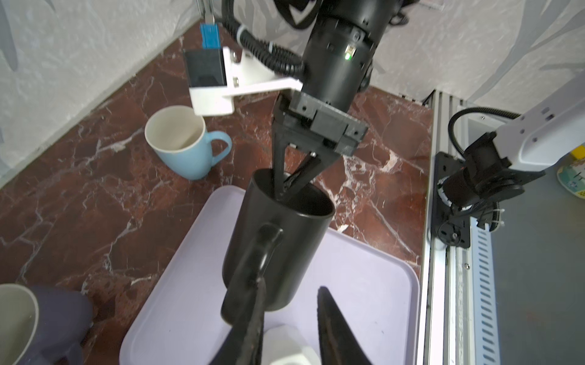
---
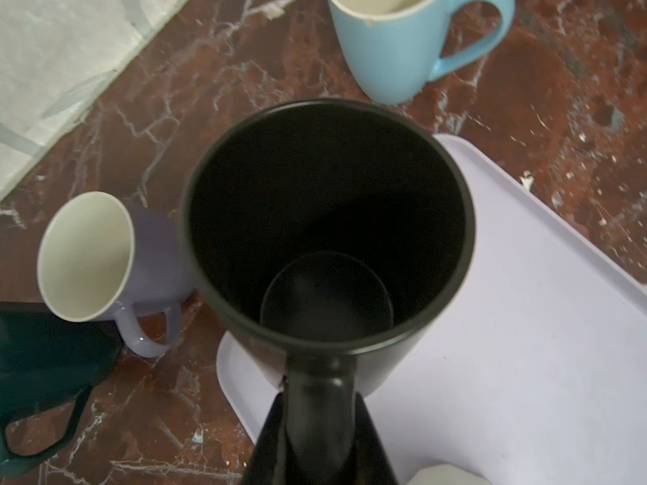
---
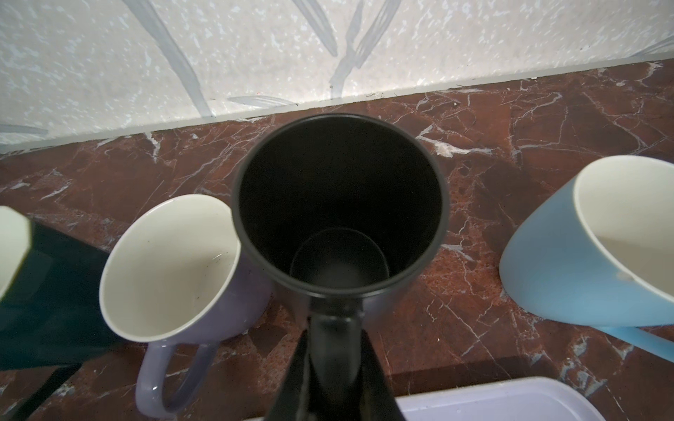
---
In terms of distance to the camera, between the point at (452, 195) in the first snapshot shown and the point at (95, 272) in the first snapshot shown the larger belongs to the point at (452, 195) in the first snapshot shown.
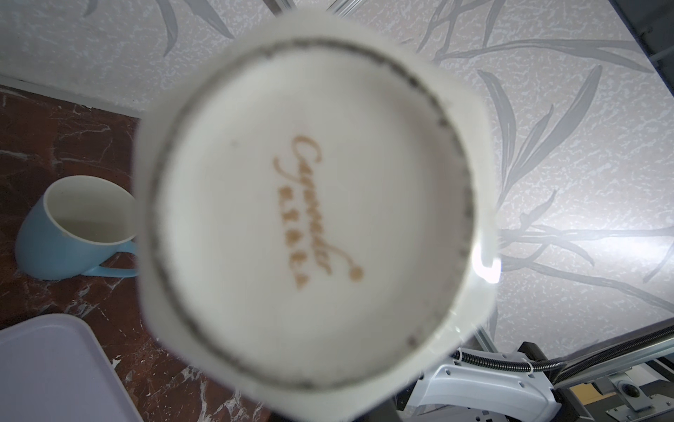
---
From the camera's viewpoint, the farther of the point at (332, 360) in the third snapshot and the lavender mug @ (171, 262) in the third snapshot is the lavender mug @ (171, 262) in the third snapshot.
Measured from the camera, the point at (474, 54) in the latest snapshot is 0.583 m away.
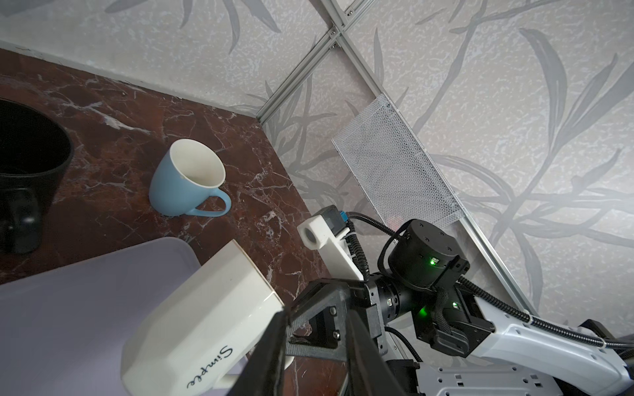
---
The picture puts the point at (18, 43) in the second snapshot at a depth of 0.322 m.
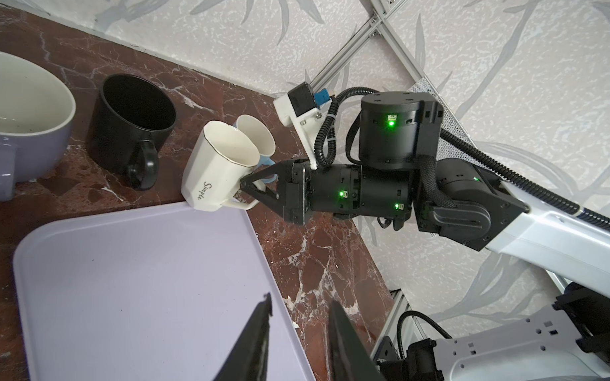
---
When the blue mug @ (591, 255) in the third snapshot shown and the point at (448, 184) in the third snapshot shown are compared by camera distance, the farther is the point at (448, 184) in the third snapshot shown.
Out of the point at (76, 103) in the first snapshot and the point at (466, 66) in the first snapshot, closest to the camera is the point at (76, 103) in the first snapshot.
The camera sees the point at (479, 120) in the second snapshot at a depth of 0.257 m.
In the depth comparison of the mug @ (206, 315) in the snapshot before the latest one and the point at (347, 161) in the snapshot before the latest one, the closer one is the mug @ (206, 315) in the snapshot before the latest one.
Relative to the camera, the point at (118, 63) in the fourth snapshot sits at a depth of 0.442 m.
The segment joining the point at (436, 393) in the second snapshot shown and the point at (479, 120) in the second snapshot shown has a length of 0.204 m.
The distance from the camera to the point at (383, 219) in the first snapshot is 0.398 m.
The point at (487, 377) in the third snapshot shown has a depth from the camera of 0.177 m.
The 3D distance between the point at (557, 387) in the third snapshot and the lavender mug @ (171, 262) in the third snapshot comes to 0.293 m.
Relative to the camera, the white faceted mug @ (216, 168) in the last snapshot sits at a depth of 0.280 m.
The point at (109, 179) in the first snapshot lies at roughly 0.366 m from the camera.
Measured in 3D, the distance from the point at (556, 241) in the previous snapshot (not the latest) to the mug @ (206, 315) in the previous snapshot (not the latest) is 0.766 m.
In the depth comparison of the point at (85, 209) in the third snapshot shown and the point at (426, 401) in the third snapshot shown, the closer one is the point at (426, 401) in the third snapshot shown.
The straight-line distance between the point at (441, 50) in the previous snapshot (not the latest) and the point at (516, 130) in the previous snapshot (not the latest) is 0.271 m.
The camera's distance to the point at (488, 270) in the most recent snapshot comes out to 0.626 m.
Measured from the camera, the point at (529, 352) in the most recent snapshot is 0.312 m away.
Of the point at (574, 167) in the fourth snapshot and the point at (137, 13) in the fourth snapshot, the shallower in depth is the point at (137, 13) in the fourth snapshot.
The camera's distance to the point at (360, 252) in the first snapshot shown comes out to 0.360 m.
